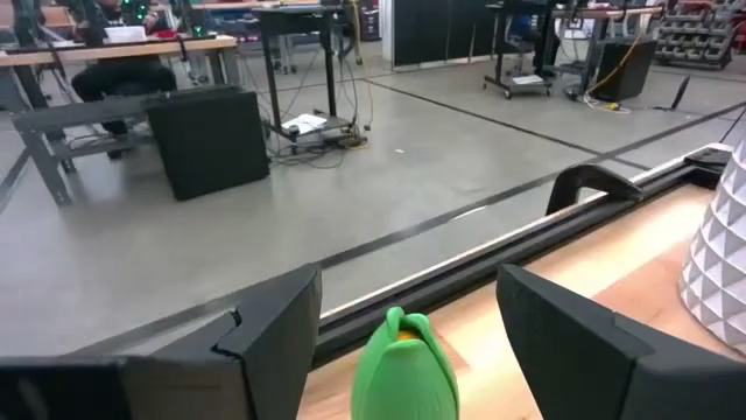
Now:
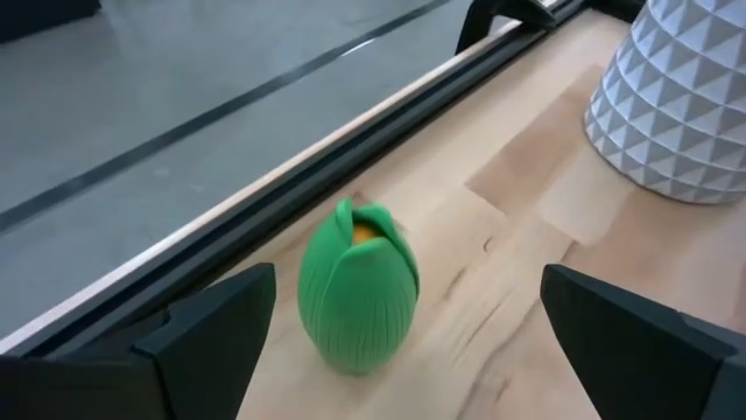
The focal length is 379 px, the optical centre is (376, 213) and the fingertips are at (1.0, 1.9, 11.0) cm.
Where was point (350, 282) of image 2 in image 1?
[391, 374]
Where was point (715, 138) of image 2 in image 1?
out of view
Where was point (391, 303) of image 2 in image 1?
[423, 410]
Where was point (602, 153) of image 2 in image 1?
[701, 321]
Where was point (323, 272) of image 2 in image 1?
[370, 366]
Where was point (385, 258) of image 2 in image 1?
[421, 361]
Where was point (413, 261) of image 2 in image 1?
[450, 373]
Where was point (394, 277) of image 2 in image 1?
[428, 381]
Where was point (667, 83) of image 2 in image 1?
out of view
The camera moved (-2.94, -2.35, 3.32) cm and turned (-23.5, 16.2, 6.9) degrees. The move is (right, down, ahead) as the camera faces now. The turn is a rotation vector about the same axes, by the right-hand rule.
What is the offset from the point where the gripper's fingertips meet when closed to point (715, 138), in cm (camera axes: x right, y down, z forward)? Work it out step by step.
Match in image 1: out of view, so can't triangulate
Depth by eye ≈ 23.7 cm
Right of the camera ≈ 21.5 cm
Down from the camera ≈ -4.8 cm
From the fingertips = (right, down, depth) − fingertips = (21.5, -4.8, 23.7) − (1.0, 1.9, 11.0) = (20.5, -6.7, 12.7) cm
Between the fingers? no
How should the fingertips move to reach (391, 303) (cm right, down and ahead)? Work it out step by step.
Match in image 1: (423, 410)
Lens distortion: small
Without the rotation = (423, 410) rotated by (23.5, -16.2, -6.9) degrees = (327, 239)
Disparity in x = 327 − 391 = -64 px
Pixels from centre = 327 − 376 = -49 px
Depth = (focal length × move right − pixels from centre × move ahead) / disparity = (379 × (-2.94) − (-49) × 3.32) / (-64) = (-1114.26 − (-162.68)) / (-64) = -951.58 / (-64) = 14.9 cm
Right of the camera = (x − centre x) × depth / focal length = (391 − 376) × 14.9 / 379 = 0.6 cm
Down from the camera = (y − centre y) × depth / focal length = (303 − 213) × 14.9 / 379 = 3.5 cm
From the fingertips = (right, down, depth) − fingertips = (0.6, 3.5, 14.9) − (1.0, 1.9, 11.0) = (-0.4, 1.6, 3.9) cm
Between the fingers? no
